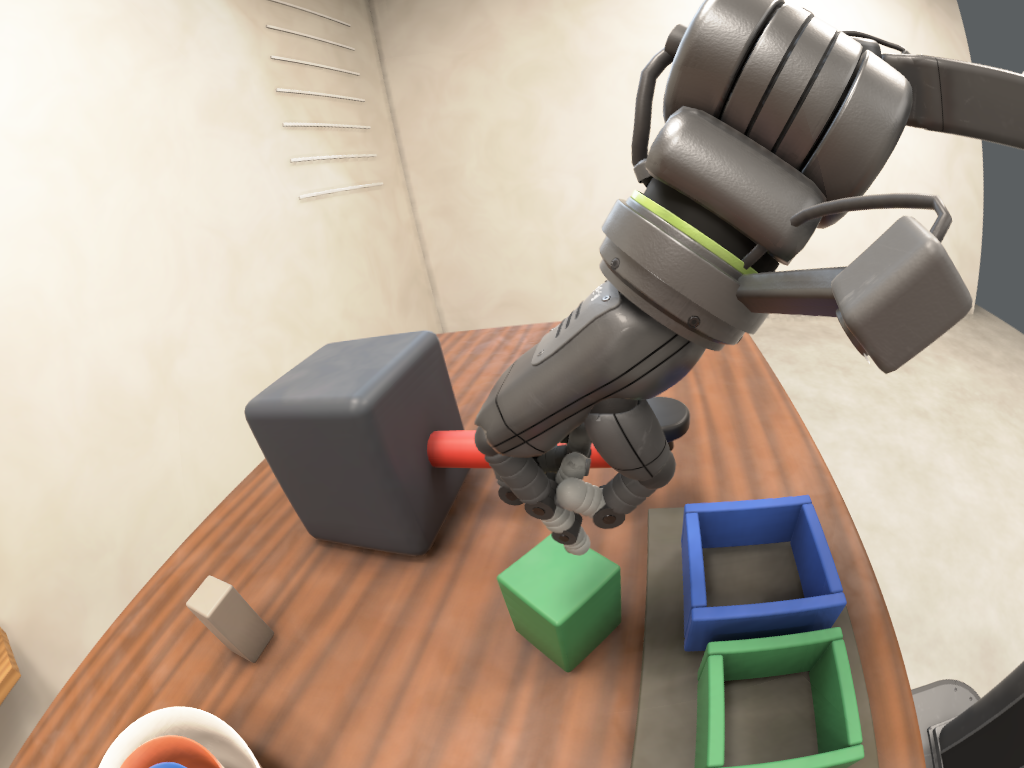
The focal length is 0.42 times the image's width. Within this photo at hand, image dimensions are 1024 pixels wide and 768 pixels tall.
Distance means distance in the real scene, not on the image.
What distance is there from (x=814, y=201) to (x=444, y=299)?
329.7 centimetres

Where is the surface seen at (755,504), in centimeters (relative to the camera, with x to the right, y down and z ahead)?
(18.3, 9.0, 27.5)

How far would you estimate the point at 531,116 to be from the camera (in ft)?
8.062

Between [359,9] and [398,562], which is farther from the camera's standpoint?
[359,9]

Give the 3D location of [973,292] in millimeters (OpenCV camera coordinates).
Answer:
(3853, -764, 1971)

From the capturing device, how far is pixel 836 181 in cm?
8.4

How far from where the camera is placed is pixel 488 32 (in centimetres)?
220.3

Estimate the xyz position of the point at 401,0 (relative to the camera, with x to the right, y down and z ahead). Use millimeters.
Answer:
(-812, -2819, 2152)

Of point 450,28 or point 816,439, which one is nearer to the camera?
point 816,439

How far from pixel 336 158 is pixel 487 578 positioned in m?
2.502

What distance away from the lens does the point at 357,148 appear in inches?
90.09

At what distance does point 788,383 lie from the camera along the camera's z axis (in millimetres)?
1909

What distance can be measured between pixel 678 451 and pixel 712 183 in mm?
404

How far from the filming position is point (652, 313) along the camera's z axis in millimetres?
122

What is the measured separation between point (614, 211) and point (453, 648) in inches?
12.58

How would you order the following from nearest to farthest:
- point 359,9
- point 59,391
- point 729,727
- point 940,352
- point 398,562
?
point 729,727, point 398,562, point 59,391, point 940,352, point 359,9

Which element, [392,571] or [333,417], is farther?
[392,571]

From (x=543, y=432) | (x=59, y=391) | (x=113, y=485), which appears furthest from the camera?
(x=113, y=485)

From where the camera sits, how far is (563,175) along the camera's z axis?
2.611 metres

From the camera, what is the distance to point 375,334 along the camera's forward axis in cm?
251.5

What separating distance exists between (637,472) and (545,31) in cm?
308.9

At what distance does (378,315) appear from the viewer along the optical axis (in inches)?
100.43

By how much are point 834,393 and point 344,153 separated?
3042 millimetres
